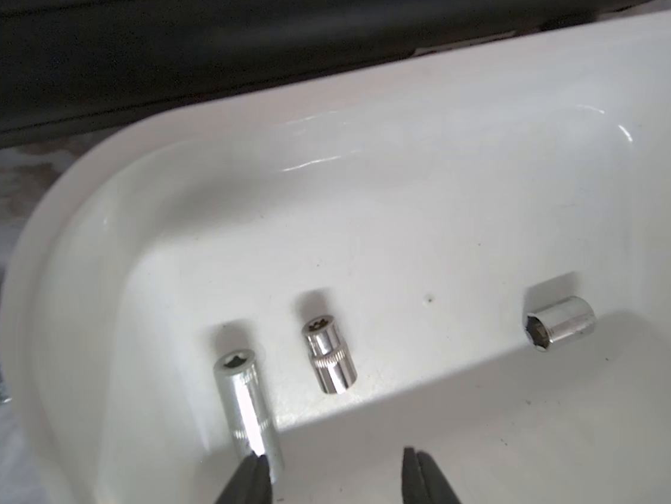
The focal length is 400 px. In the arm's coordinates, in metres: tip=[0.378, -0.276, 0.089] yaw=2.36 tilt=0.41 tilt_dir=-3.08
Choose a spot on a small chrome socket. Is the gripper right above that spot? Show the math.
Small chrome socket: pixel (331, 362)
Where the gripper would land: (291, 350)
Gap right in the picture ≈ 0.016 m
Gap up in the picture ≈ -0.006 m
Picture right, in the arm's axes = (cos(yaw), sin(yaw)) = (cos(2.36), sin(2.36)) = (-0.710, 0.704)
Picture up, in the arm's axes = (-sin(yaw), cos(yaw)) = (-0.704, -0.710)
Move = gap right * picture right + gap up * picture up = 0.016 * (-0.710, 0.704) + (-0.006) * (-0.704, -0.710) = (-0.007, 0.016) m
Target = tip + move = (0.378, -0.276) + (-0.007, 0.016) = (0.371, -0.260) m
Distance to move = sqrt((-0.007)^2 + 0.016^2) = 0.017 m
Lined up (within 0.02 m)? 0.017 < 0.02, so yes
